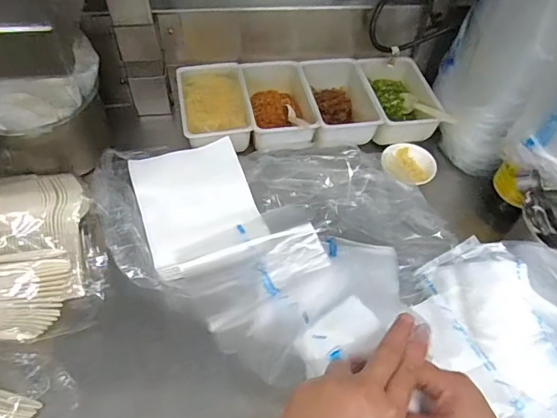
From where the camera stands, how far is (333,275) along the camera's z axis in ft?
1.59

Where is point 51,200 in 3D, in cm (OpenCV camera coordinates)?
(-26.6, -1.0, 52.7)

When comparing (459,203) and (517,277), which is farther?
(459,203)

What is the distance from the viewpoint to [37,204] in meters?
0.52

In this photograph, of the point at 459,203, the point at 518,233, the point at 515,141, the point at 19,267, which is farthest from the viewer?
the point at 459,203

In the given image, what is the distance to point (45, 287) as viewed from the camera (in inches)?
18.60

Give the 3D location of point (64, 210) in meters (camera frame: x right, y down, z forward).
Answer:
(-0.249, 0.001, 0.527)

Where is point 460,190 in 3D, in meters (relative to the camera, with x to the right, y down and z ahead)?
(0.258, -0.026, 0.640)

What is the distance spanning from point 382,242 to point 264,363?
21.7cm

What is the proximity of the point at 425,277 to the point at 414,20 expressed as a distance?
0.38 metres

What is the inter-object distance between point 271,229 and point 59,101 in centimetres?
27.5

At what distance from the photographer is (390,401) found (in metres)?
0.30

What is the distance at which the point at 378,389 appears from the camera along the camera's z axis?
0.978 ft

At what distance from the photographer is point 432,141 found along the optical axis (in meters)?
0.67

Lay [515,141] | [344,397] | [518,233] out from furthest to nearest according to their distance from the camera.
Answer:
[518,233]
[515,141]
[344,397]

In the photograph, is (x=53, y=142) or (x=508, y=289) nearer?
(x=508, y=289)

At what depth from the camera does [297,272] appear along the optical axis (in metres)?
0.51

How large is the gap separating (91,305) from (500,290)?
0.45m

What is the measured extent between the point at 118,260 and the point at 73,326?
84mm

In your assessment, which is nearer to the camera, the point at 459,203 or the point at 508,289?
the point at 508,289

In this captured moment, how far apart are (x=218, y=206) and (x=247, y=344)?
0.17 meters

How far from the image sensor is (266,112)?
633 millimetres

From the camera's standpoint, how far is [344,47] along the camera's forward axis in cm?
68.9
